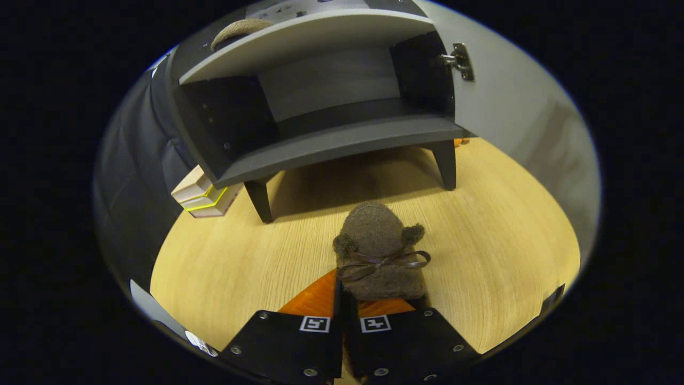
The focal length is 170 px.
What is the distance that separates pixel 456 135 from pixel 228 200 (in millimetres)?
461

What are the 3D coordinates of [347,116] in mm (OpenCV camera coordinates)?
(3, -167, 277)

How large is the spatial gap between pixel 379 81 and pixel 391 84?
3.3 centimetres

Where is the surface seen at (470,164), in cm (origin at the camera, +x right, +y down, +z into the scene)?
(21.9, -7.1, 24.7)

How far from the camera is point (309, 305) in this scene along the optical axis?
0.09 meters

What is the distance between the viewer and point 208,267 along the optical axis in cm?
22.6

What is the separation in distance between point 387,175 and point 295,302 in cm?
23.9

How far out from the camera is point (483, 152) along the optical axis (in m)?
0.27

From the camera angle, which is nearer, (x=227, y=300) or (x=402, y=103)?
(x=227, y=300)

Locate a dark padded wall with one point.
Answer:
(131,176)

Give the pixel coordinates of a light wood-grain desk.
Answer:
(497,256)

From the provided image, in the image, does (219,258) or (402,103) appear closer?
(219,258)

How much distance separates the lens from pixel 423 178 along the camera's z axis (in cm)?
24.7

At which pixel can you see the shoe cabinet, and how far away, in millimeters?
[332, 107], 385 millimeters

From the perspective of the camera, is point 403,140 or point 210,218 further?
point 210,218

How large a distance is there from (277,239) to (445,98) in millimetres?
342

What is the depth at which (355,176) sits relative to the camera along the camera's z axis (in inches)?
11.35

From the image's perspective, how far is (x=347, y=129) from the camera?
0.731ft

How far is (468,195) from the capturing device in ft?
0.67

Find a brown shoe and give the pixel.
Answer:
[380, 251]

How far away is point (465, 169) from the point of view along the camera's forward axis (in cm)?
24.1
